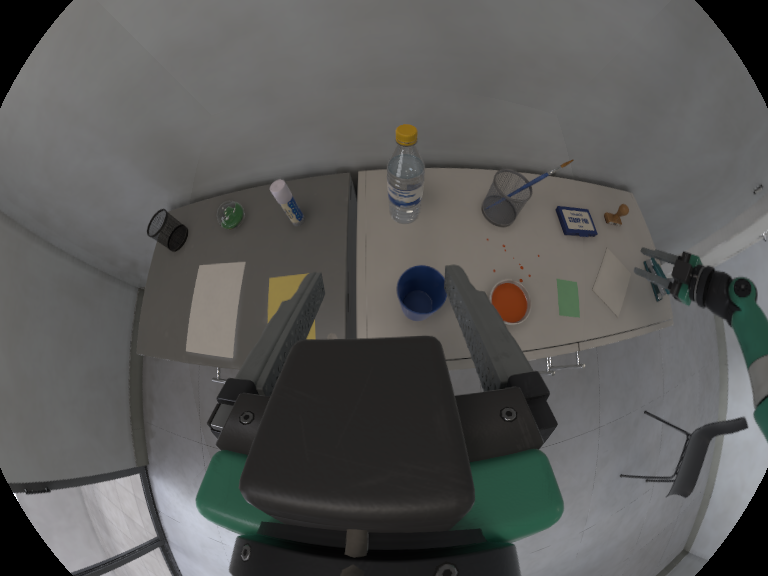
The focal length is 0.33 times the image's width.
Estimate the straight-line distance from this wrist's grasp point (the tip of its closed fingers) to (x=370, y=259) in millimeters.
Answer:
326

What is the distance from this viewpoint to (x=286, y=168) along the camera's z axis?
1.788 feet

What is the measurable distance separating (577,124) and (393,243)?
51.9cm

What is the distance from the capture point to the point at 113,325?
1.010m

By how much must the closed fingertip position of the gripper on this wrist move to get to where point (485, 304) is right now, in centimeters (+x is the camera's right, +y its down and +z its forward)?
(4.9, 1.3, -5.2)

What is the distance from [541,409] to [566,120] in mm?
622

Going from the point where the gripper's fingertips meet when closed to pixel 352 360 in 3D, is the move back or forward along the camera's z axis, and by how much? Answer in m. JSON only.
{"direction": "back", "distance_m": 0.124}

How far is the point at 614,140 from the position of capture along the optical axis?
379mm

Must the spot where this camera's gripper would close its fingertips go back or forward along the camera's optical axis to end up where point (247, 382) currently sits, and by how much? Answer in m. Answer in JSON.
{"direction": "back", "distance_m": 0.093}

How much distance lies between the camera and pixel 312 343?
0.050m

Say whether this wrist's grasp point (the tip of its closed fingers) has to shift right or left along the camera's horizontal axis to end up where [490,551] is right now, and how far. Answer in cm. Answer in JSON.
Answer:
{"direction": "right", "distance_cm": 1.7}

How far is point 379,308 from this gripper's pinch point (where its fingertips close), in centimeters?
29.4

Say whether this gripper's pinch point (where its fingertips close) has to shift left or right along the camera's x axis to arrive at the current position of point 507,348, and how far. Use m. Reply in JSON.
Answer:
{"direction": "right", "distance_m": 0.047}

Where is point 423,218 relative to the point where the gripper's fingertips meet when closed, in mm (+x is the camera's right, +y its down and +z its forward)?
(82, -138, 343)

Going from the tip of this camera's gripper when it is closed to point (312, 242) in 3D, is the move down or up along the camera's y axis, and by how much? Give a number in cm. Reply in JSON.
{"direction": "up", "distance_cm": 8.9}

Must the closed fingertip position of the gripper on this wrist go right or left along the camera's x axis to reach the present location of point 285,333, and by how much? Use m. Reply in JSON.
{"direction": "left", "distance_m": 0.044}

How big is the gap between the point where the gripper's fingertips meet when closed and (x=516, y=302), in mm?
356

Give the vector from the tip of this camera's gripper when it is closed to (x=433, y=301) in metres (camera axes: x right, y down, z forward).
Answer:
(0.087, 0.029, 0.274)

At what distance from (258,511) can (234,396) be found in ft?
0.149

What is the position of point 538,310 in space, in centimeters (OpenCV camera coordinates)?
(30.5, 4.4, 43.9)
